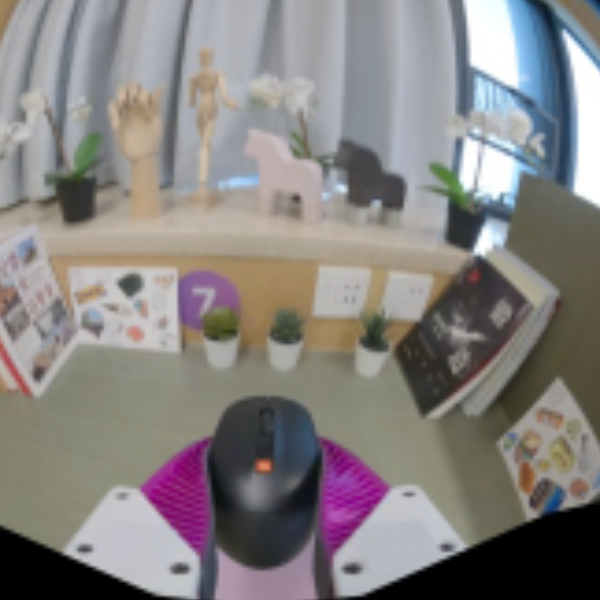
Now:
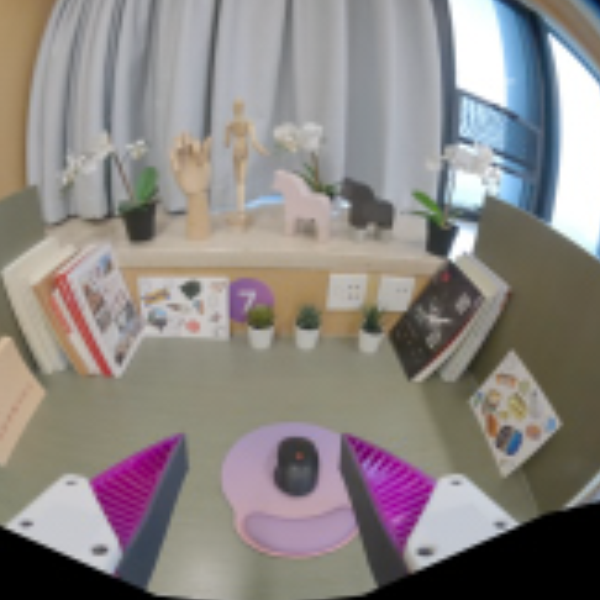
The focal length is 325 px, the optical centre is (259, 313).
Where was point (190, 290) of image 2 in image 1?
[130, 286]
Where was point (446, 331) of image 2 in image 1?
[477, 351]
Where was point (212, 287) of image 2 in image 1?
[158, 281]
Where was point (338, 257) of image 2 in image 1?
[331, 244]
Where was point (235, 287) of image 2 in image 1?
[187, 282]
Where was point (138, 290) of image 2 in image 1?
[69, 285]
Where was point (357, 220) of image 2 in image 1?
[357, 198]
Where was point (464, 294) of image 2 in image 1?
[503, 300]
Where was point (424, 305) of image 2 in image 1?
[444, 314]
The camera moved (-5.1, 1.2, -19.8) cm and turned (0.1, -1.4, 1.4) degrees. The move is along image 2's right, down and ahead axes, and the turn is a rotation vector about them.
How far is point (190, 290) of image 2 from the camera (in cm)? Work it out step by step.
In image 1: (130, 286)
Lens distortion: too large to triangulate
Depth by eye ≈ 72.3 cm
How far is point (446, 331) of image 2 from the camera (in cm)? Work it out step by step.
In image 1: (477, 351)
Lens distortion: too large to triangulate
Depth by eye ≈ 58.9 cm
